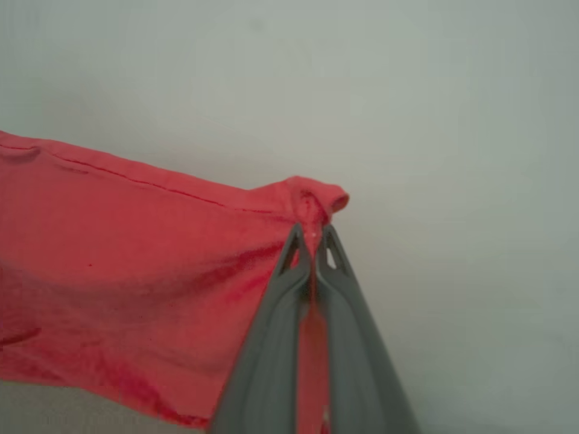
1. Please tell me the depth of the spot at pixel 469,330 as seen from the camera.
26.1 centimetres
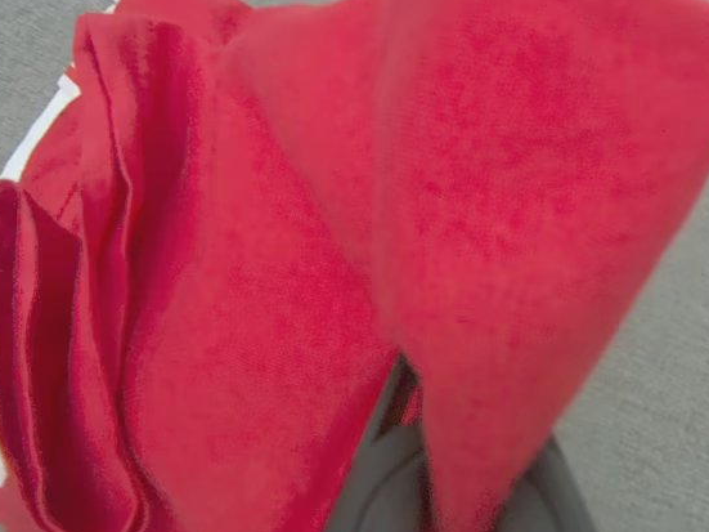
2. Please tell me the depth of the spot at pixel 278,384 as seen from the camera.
12.5 centimetres
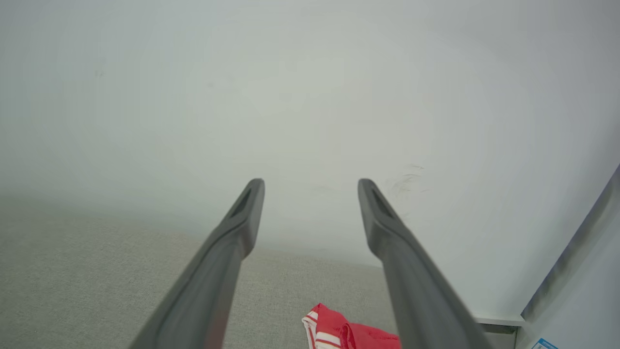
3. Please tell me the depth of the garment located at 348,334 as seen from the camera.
27.3 centimetres
